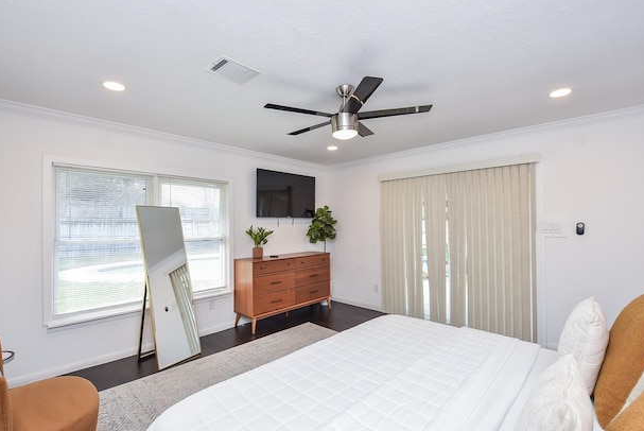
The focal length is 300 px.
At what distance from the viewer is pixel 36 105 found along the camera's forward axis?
2.64m

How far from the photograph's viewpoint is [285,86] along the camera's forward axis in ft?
7.63

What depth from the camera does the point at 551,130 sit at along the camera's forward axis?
10.9 feet

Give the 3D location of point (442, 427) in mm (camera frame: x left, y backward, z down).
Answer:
(-501, -1234, 880)

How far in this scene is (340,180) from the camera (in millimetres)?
5468

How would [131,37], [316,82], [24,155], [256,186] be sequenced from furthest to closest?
1. [256,186]
2. [24,155]
3. [316,82]
4. [131,37]

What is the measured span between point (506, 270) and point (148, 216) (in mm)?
4176

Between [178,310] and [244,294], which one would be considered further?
[244,294]

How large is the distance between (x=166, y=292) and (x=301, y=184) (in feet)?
8.78

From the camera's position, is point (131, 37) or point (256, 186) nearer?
point (131, 37)

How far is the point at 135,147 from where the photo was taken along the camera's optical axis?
3317mm

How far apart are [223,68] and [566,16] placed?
2022 millimetres

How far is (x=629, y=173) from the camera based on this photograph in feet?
9.60

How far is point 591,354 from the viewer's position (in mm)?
1368

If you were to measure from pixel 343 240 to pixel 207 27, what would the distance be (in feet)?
13.8

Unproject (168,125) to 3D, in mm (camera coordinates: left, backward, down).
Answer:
(1696, -3243, -986)

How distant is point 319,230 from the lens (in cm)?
522

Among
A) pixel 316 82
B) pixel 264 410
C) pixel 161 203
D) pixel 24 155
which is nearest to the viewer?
pixel 264 410

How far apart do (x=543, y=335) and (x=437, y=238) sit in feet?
5.17

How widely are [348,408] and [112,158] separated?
3.32 m

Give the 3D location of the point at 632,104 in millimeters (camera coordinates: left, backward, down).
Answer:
(-2888, -2797, -1030)

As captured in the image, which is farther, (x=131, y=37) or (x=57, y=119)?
(x=57, y=119)

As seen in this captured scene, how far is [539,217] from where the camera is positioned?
134 inches
